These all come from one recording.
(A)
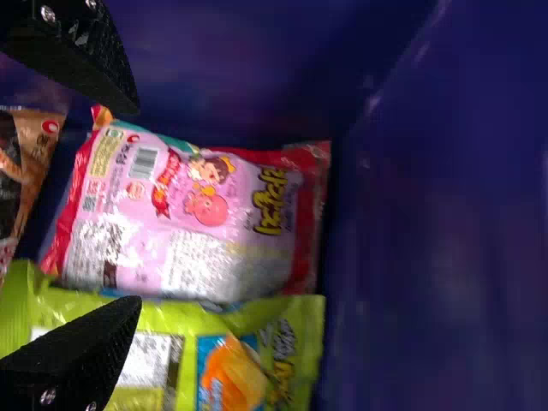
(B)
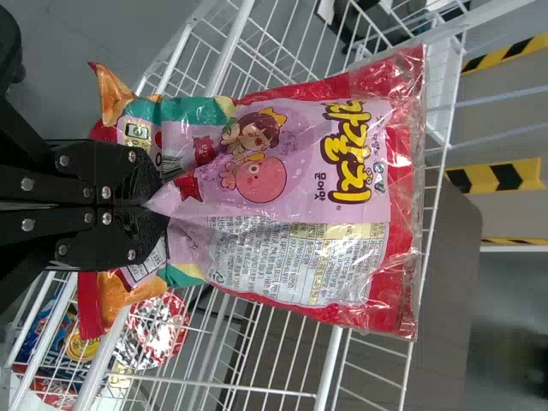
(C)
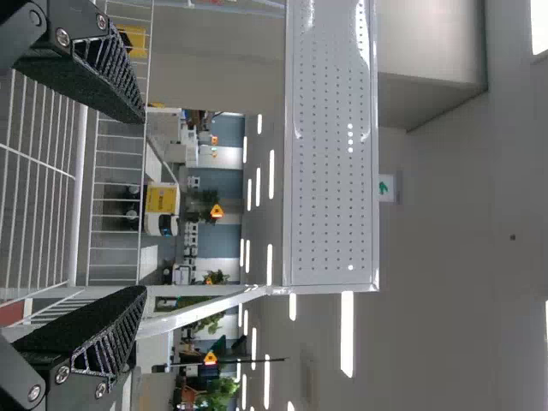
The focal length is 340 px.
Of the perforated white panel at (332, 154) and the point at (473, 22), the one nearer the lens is the perforated white panel at (332, 154).
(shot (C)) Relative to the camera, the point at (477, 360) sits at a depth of 1949 millimetres.
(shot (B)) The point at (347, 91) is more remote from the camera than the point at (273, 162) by 36 millimetres.
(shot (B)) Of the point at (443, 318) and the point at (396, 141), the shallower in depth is the point at (396, 141).
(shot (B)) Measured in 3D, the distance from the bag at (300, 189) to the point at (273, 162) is 19 millimetres.
